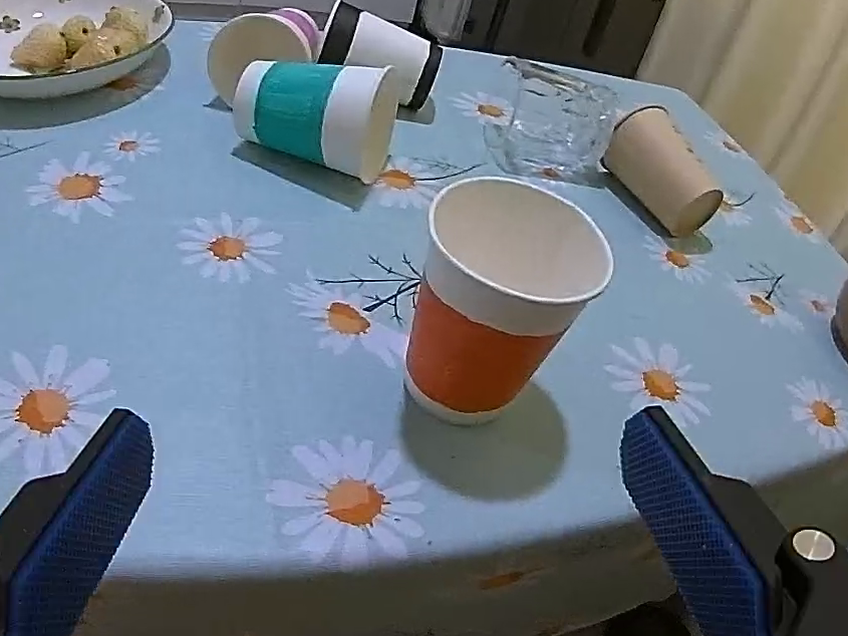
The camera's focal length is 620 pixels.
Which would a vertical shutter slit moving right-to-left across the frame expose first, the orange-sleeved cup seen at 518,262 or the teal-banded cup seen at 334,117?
The orange-sleeved cup.
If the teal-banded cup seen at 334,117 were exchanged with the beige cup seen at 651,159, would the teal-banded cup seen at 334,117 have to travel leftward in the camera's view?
No.
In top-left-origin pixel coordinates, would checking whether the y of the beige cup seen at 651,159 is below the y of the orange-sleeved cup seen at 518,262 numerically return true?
Yes.
